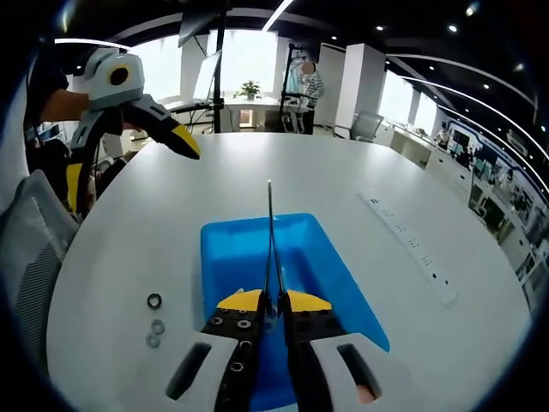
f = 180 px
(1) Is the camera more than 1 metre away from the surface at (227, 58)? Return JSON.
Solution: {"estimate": true}
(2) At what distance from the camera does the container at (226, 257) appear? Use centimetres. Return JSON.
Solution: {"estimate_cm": 19.5}
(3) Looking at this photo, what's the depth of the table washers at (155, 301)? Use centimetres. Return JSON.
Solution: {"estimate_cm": 14.2}
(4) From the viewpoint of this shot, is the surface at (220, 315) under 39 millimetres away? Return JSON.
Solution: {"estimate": false}
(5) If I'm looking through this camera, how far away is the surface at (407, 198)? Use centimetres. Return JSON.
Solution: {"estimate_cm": 38.0}
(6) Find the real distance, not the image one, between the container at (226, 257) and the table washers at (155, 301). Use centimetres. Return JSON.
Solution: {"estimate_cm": 9.7}
